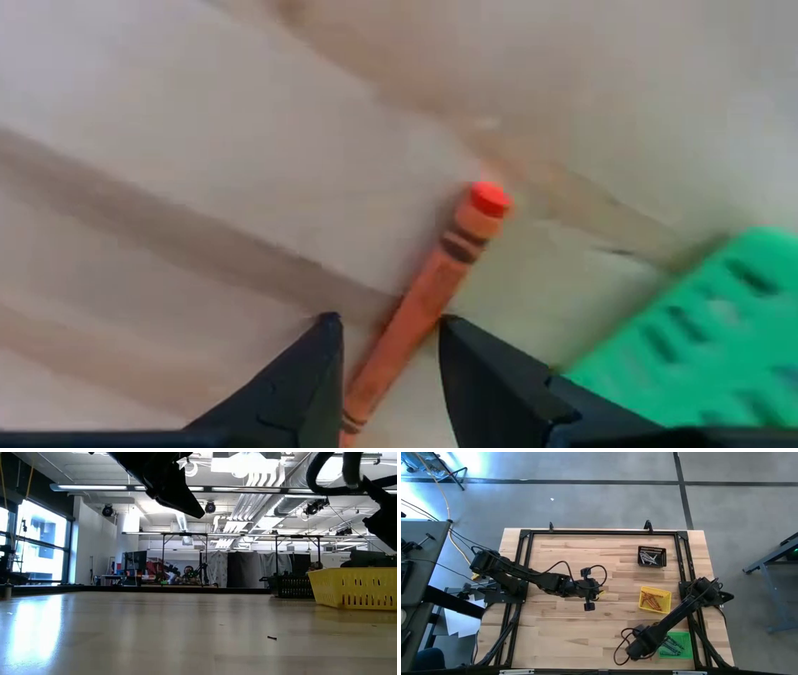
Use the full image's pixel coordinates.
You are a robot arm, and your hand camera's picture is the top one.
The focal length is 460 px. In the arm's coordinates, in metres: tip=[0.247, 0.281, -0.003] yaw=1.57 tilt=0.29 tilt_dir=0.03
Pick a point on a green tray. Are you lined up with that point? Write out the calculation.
Green tray: pixel (685, 341)
Where the gripper would land: (397, 333)
Offset right in the image ≈ 0.059 m
Offset up in the image ≈ 0.009 m
Image right, in the arm's axes = (cos(yaw), sin(yaw)) = (cos(1.57), sin(1.57)) = (0.001, 1.000)
Image up, in the arm's axes = (-sin(yaw), cos(yaw)) = (-1.000, 0.001)
Move = offset right * image right + offset up * image up = 0.059 * (0.001, 1.000) + 0.009 * (-1.000, 0.001) = (-0.009, 0.059) m
Target = tip + move = (0.247, 0.281) + (-0.009, 0.059) = (0.238, 0.340) m
Length of the move = sqrt((-0.009)^2 + 0.059^2) = 0.060 m
Lined up (within 0.02 m)? 0.060 >= 0.02, so no
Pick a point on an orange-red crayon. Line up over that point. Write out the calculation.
Orange-red crayon: pixel (417, 312)
Where the gripper would land: (397, 333)
Offset right in the image ≈ 0.004 m
Offset up in the image ≈ 0.007 m
Image right, in the arm's axes = (cos(yaw), sin(yaw)) = (cos(1.57), sin(1.57)) = (0.001, 1.000)
Image up, in the arm's axes = (-sin(yaw), cos(yaw)) = (-1.000, 0.001)
Move = offset right * image right + offset up * image up = 0.004 * (0.001, 1.000) + 0.007 * (-1.000, 0.001) = (-0.007, 0.004) m
Target = tip + move = (0.247, 0.281) + (-0.007, 0.004) = (0.240, 0.285) m
Length of the move = sqrt((-0.007)^2 + 0.004^2) = 0.008 m
Already lined up (within 0.02 m)? 0.008 < 0.02, so yes
